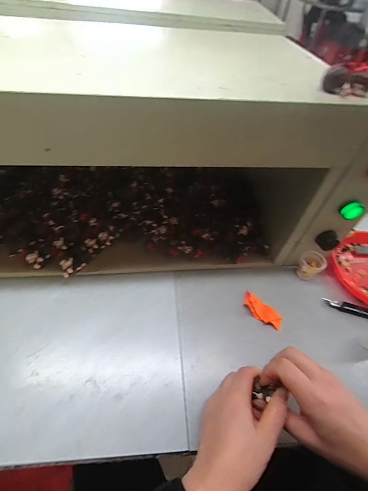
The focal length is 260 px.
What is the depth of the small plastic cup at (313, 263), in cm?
46.1
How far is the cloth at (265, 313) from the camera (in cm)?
41.6
